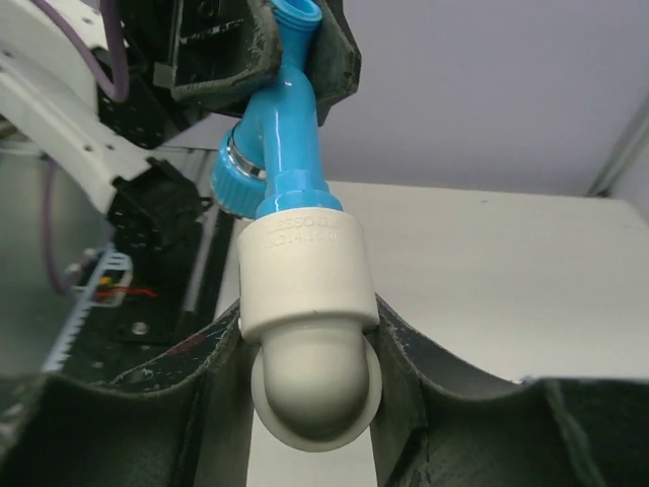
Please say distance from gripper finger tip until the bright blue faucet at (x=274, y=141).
~59mm
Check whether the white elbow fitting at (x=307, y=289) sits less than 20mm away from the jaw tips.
no
